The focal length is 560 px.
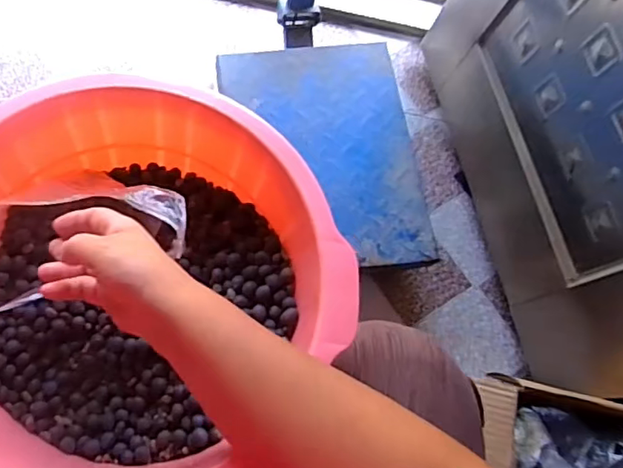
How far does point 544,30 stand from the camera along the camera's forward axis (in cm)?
79.4

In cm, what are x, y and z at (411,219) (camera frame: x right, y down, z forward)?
(14.5, -2.3, 90.6)

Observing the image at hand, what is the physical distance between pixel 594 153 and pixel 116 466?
65.2 cm

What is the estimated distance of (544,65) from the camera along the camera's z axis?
80.6 cm

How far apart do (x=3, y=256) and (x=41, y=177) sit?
3.57 inches

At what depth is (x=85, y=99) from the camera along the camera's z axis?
473mm

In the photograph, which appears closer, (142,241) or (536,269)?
(142,241)

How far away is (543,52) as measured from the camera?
2.635 feet

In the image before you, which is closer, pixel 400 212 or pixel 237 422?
pixel 237 422

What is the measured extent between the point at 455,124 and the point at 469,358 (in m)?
0.39

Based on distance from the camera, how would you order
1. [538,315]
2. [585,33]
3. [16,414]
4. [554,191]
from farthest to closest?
[538,315] > [554,191] > [585,33] > [16,414]

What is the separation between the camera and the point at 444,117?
1067 millimetres

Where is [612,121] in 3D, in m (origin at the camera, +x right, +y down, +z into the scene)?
(0.334, -0.129, 0.717)

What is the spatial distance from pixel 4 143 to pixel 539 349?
80.9cm

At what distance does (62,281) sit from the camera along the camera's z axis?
1.392 feet

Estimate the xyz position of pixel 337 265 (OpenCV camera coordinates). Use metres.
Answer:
(0.018, 0.025, 0.467)

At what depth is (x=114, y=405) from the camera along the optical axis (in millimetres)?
520

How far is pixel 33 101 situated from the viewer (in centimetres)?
45.0

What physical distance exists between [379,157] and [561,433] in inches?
17.78

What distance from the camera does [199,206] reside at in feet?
1.91

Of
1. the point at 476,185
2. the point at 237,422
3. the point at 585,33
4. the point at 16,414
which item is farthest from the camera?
the point at 476,185

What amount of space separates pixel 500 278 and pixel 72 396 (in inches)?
28.35
